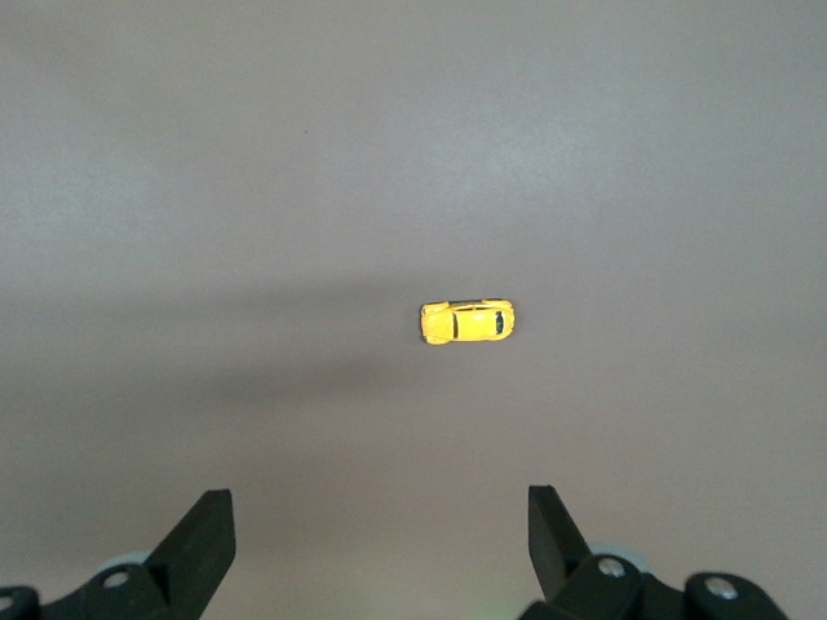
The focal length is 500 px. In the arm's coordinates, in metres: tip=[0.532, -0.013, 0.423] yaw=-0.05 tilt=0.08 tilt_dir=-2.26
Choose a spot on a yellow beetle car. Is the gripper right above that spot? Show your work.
Yellow beetle car: pixel (472, 319)
Spot straight below the gripper: (420, 297)
Offset right in the image ≈ 0.059 m
Offset up in the image ≈ -0.021 m
Image right, in the arm's axes = (cos(yaw), sin(yaw)) = (cos(-0.05), sin(-0.05)) = (0.999, -0.050)
Image up, in the arm's axes = (-sin(yaw), cos(yaw)) = (0.050, 0.999)
Move = offset right · image right + offset up · image up = 0.059 · (0.999, -0.050) + (-0.021) · (0.050, 0.999) = (0.058, -0.024) m
New position = tip + move = (0.532, -0.013) + (0.058, -0.024) = (0.590, -0.037) m
Distance to move = √(0.058² + (-0.024)²) = 0.063 m
Lined up (within 0.02 m)? 0.063 ≥ 0.02, so no
